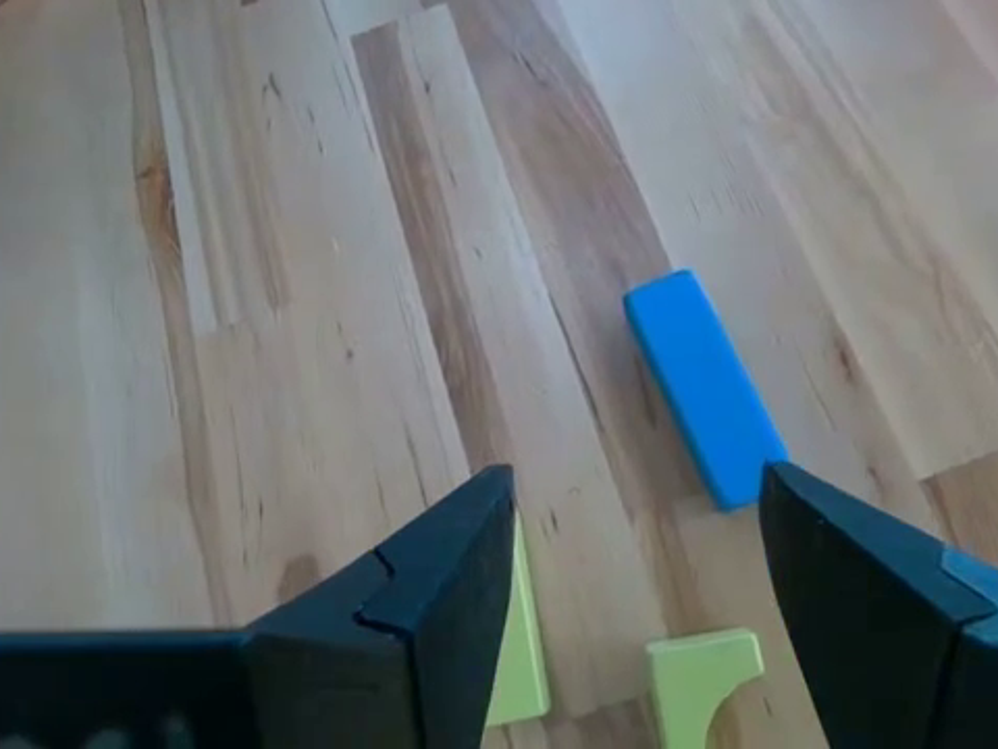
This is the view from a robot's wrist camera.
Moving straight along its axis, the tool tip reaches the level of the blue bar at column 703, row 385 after 0.095 metres.
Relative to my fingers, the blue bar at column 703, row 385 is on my right.
